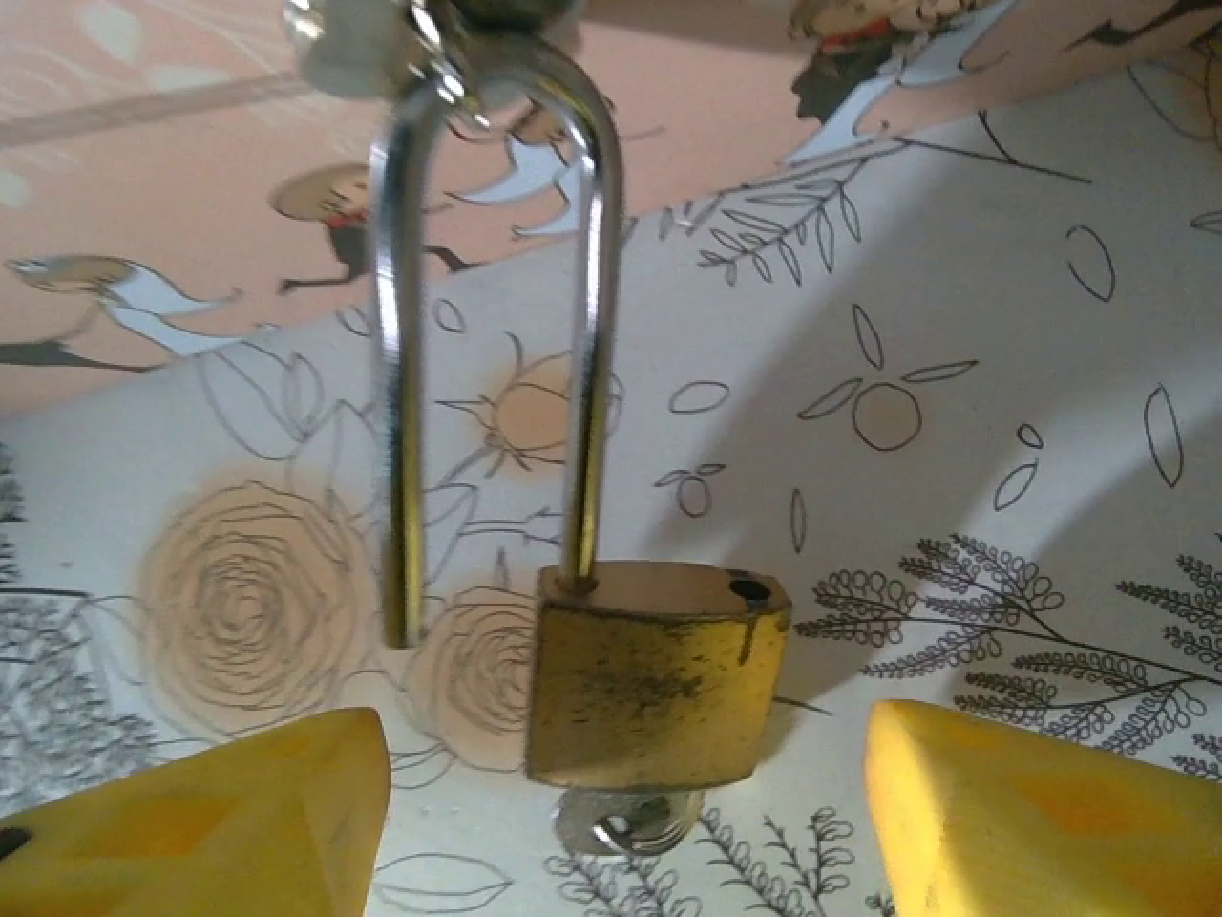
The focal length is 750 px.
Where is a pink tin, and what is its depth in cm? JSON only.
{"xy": [172, 211], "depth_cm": 7.6}
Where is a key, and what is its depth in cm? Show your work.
Pixel: (621, 824)
Endpoints: (554, 823), (695, 823)
Size in the image = 695 - 554 = 141 px
Real size ~ 2.0 cm
Distance from the camera = focal length * real size / size in the image = 750 * 2.0 / 141 = 10.6 cm
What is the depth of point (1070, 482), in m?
0.098
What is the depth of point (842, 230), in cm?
10.5
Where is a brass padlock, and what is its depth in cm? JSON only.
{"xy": [655, 673], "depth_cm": 8.4}
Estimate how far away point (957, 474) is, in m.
0.100
